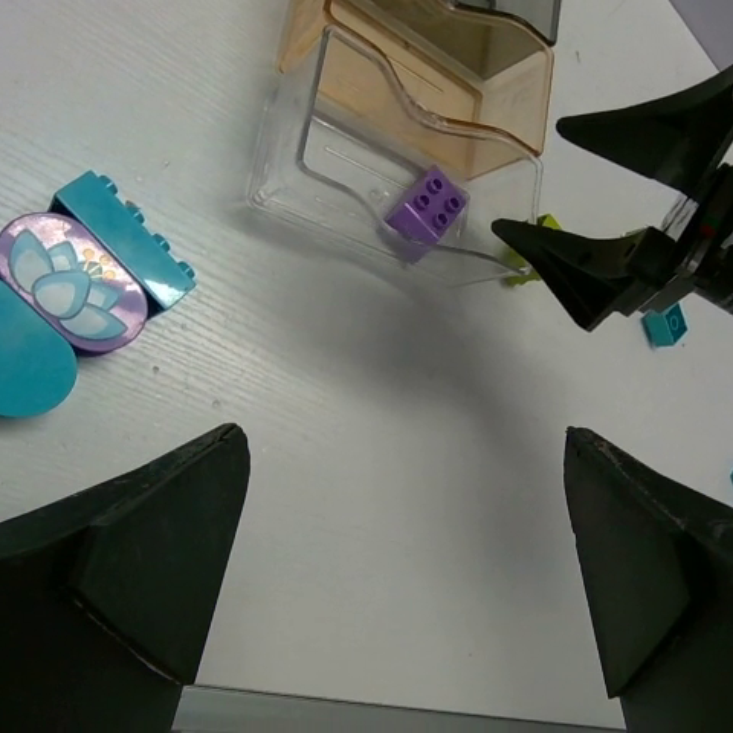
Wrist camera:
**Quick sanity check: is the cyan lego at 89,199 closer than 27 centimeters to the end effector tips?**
yes

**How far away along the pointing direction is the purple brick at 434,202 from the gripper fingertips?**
9.6 inches

